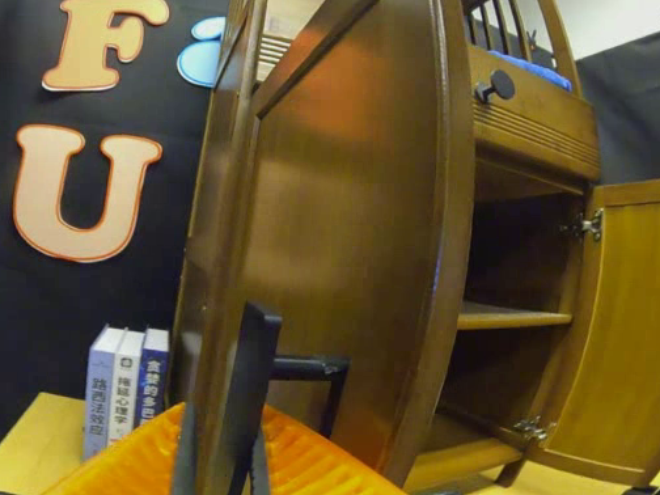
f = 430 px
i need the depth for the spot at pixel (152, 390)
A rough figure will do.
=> Roughly 0.52 metres
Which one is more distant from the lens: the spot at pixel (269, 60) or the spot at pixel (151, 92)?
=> The spot at pixel (151, 92)
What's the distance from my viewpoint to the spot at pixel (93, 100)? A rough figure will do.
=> Roughly 0.74 metres
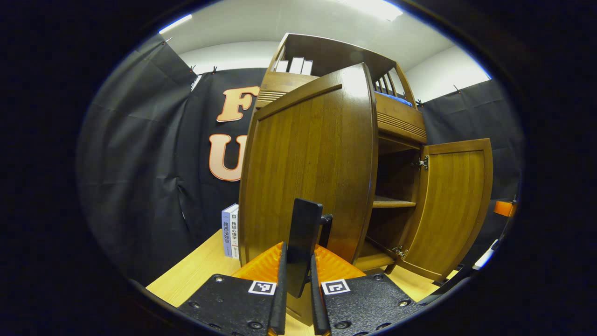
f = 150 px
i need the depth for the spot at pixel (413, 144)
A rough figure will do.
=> Roughly 0.38 metres
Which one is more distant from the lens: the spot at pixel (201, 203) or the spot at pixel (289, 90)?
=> The spot at pixel (201, 203)
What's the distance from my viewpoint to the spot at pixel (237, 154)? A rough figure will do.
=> Roughly 0.85 metres
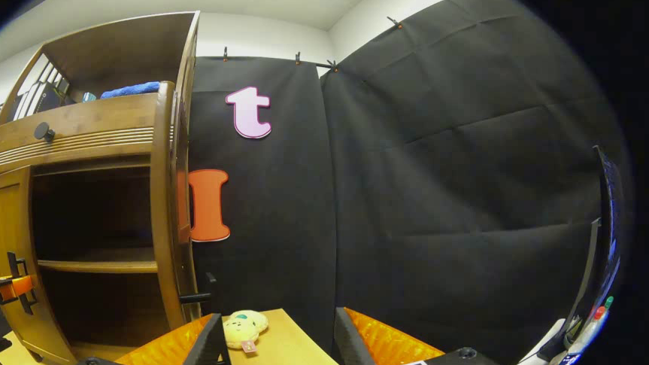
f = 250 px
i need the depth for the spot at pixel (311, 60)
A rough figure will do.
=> Roughly 1.31 metres
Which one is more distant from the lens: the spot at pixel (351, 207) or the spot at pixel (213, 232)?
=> The spot at pixel (351, 207)
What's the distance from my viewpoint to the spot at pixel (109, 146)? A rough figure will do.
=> Roughly 0.30 metres
